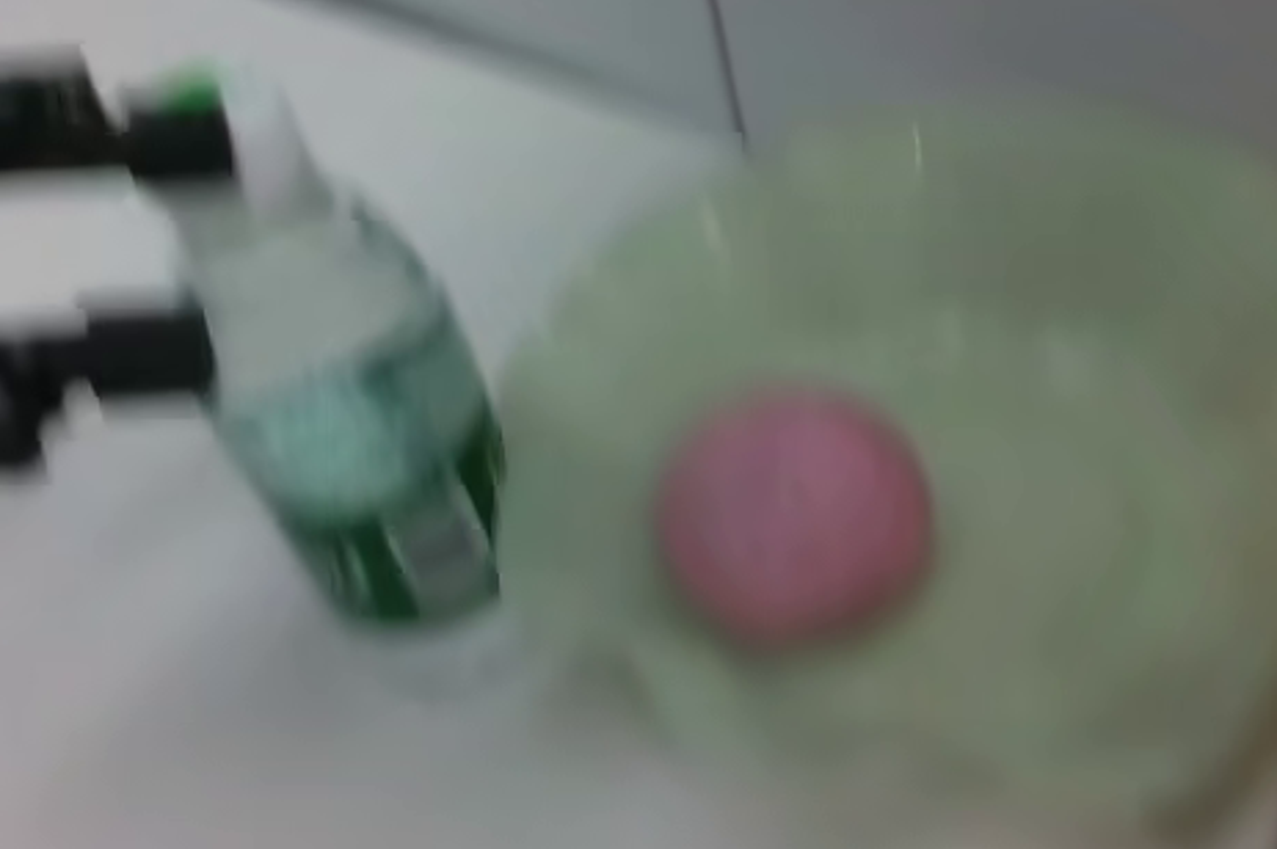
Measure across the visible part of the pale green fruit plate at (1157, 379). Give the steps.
Real span ≈ 17.3 cm
Edges: (926, 766), (1020, 106)
Span in the image = sqrt((1020 - 926)^2 + (766 - 106)^2) = 667 px
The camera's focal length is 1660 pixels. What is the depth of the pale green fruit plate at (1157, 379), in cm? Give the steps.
Depth = focal length * real span / span in the image = 1660 * 17.3 / 667 = 43.1 cm
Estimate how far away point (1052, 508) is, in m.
0.421
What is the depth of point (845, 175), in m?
0.455
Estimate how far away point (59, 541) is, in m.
0.489
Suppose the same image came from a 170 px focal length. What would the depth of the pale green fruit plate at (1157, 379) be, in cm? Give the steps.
Depth = focal length * real span / span in the image = 170 * 17.3 / 667 = 4.4 cm
